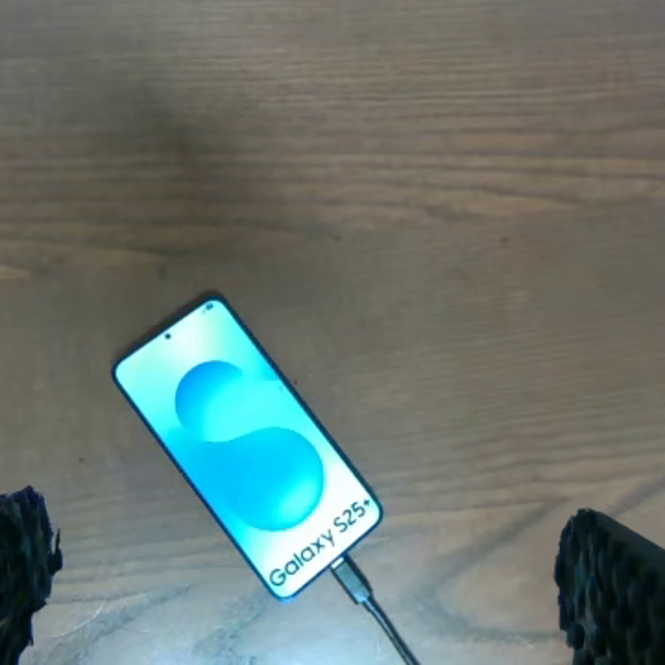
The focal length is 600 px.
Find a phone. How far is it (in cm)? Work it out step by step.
Position in the image: (283, 490)
Opposite edges: (161, 328), (335, 560)
Span in the image = √((335 - 161)² + (560 - 328)²) = 290 px
Real span ≈ 15.7 cm
Distance from the camera = focal length × real span / span in the image = 600 × 15.7 / 290 = 32.5 cm
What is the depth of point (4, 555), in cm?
8.6
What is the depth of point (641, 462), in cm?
36.5
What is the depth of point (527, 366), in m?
0.368
